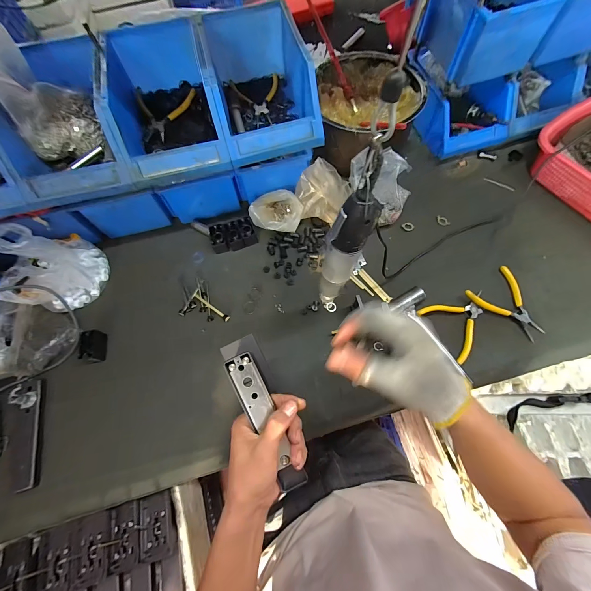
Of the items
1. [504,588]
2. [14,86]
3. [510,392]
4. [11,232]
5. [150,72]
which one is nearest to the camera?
[504,588]

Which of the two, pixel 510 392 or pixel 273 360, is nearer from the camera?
pixel 273 360

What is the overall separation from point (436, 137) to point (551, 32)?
21.7 centimetres

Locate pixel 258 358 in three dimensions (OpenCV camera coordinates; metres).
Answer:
(-0.049, 0.084, 0.380)

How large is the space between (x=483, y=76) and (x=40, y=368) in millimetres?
983

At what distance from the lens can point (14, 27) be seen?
4.210 feet

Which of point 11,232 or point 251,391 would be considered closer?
point 251,391

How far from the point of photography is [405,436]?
799mm

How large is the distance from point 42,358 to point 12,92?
416 mm

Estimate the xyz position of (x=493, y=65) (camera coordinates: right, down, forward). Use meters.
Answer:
(0.371, -0.431, 0.531)

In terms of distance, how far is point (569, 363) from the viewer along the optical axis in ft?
1.84

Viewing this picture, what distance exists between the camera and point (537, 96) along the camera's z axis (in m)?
0.64

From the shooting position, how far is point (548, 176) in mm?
573

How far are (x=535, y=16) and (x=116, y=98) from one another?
68.2 cm

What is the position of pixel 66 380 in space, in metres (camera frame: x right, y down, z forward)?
(-0.404, 0.150, 0.499)

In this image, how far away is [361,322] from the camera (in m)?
0.30

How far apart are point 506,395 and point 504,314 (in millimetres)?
207

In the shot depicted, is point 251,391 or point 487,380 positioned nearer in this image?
point 251,391

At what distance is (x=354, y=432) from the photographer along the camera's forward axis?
1.999 feet

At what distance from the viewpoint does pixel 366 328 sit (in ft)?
0.99

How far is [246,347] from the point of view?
14.79 inches

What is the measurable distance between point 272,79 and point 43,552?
0.88m

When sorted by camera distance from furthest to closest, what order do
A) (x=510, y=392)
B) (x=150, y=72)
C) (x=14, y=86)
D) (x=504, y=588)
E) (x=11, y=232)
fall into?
(x=510, y=392) > (x=150, y=72) > (x=11, y=232) > (x=14, y=86) > (x=504, y=588)
